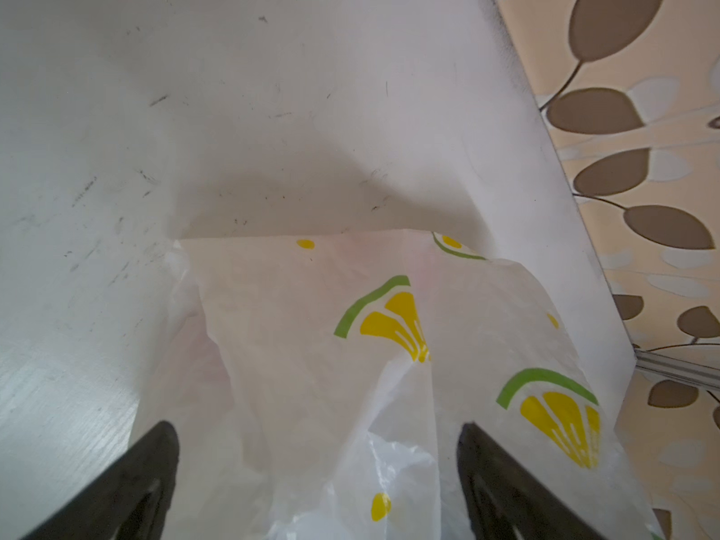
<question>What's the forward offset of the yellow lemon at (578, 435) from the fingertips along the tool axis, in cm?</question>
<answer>4.5 centimetres</answer>
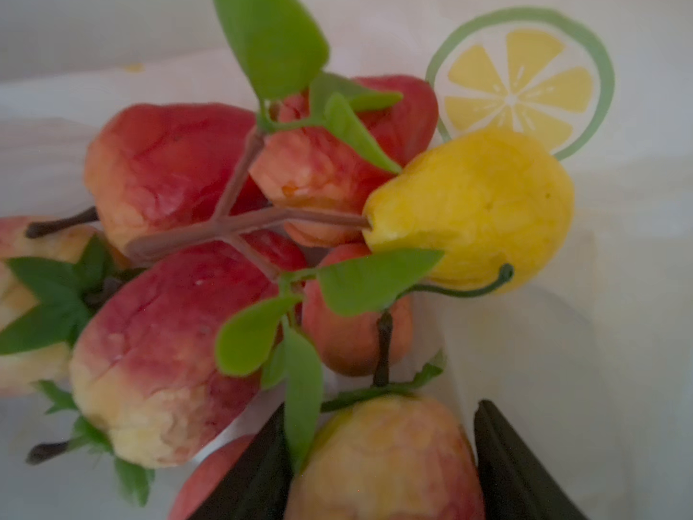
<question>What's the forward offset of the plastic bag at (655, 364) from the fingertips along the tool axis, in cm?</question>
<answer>2.5 centimetres</answer>
